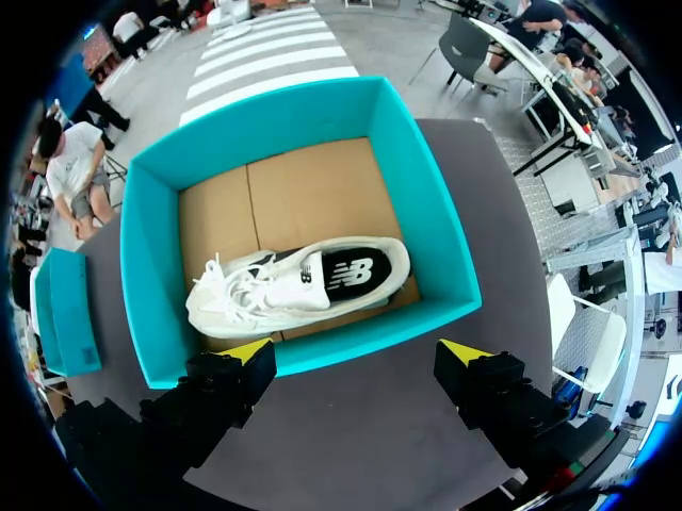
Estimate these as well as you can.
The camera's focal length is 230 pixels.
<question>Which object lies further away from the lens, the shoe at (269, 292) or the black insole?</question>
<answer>black insole</answer>
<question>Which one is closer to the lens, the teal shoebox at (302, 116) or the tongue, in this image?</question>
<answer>tongue</answer>
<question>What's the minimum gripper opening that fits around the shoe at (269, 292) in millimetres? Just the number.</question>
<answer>72</answer>
